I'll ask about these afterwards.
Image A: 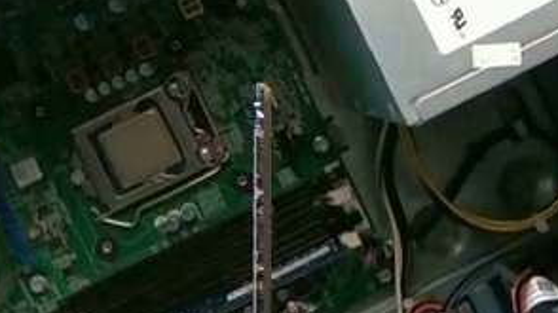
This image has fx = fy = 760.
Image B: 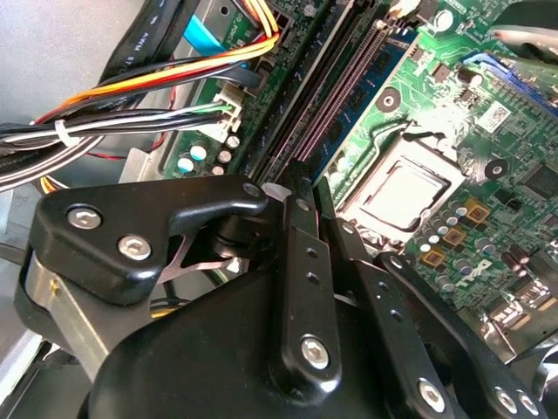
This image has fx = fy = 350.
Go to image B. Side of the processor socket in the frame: right.
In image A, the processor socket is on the left.
